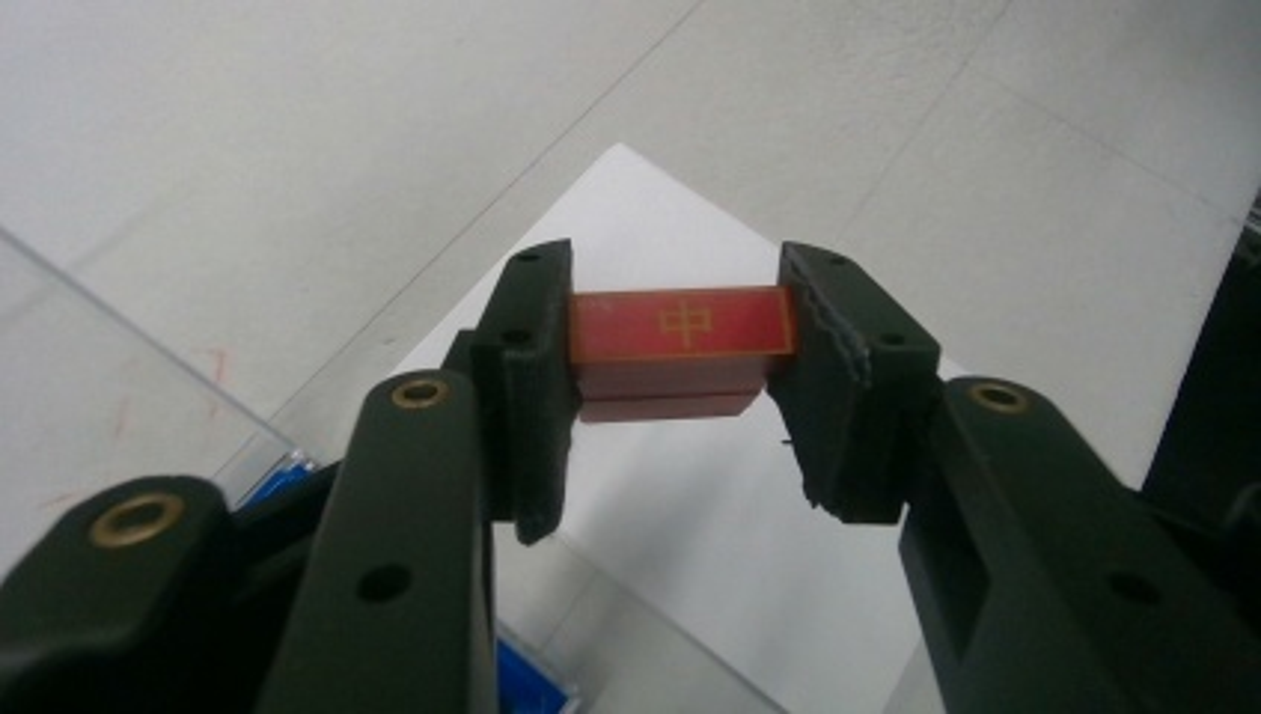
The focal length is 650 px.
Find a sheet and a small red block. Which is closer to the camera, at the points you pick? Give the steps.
Sheet: at (670, 492), depth ≈ 16.8 cm
Small red block: at (682, 328), depth ≈ 9.8 cm
Depths: 9.8 < 16.8
Closer to the camera: small red block
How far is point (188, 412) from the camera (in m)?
0.17
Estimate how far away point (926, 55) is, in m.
0.24
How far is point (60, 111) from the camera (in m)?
0.20
